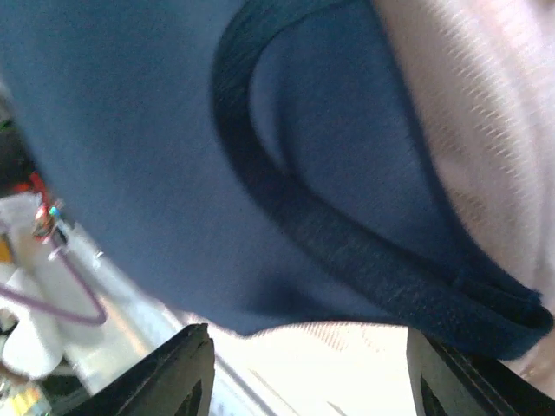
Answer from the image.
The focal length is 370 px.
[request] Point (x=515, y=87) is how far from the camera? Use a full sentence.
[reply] Point (x=515, y=87) has a depth from the camera of 0.073 meters.
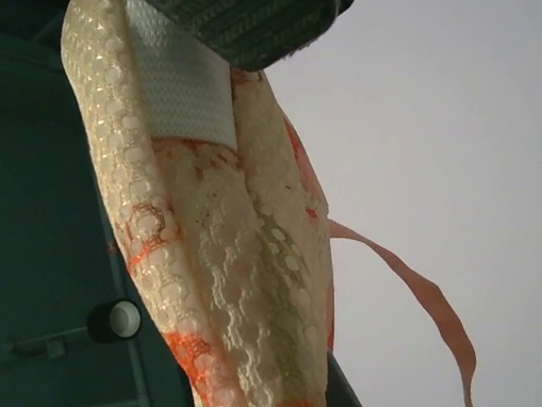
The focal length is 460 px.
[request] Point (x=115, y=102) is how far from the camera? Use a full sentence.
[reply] Point (x=115, y=102) has a depth from the camera of 0.065 meters.
